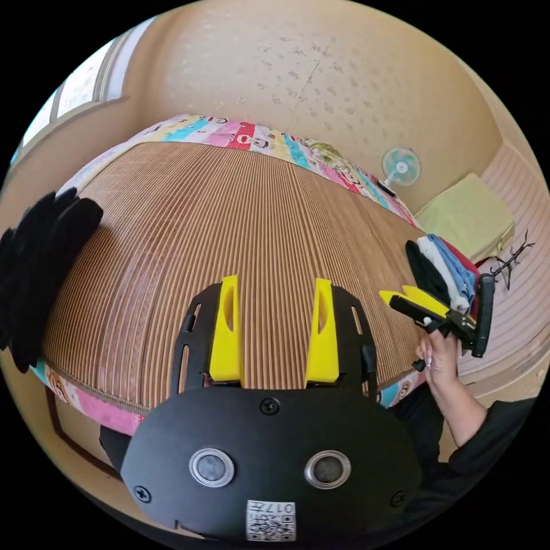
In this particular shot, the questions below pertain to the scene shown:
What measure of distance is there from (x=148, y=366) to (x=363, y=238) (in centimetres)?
63.0

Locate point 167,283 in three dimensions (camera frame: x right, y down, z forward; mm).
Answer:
(-169, 5, 214)

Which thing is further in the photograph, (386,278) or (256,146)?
(256,146)

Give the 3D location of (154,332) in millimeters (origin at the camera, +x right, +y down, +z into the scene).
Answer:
(-167, 70, 176)

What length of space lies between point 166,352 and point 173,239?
0.195 meters

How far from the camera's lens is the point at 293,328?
0.245 m

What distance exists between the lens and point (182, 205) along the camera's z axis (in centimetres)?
30.3

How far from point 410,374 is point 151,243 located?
62.9 centimetres

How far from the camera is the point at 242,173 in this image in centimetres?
44.7

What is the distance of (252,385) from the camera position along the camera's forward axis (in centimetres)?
18.2

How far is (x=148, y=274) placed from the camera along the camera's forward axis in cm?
21.0

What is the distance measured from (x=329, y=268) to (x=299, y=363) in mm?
211

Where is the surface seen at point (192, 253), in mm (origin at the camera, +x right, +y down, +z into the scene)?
(-147, -46, 253)

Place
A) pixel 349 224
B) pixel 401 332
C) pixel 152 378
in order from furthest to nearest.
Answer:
pixel 349 224, pixel 401 332, pixel 152 378

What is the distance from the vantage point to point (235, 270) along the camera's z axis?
264 millimetres

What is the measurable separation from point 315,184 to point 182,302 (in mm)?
651

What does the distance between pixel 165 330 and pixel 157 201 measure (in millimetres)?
302

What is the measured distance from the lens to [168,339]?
177 mm

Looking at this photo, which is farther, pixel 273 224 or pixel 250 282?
pixel 273 224

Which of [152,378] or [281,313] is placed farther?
[281,313]

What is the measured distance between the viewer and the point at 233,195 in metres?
0.370

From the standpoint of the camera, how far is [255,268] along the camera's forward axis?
0.914 feet

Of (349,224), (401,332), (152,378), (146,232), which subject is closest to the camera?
(152,378)
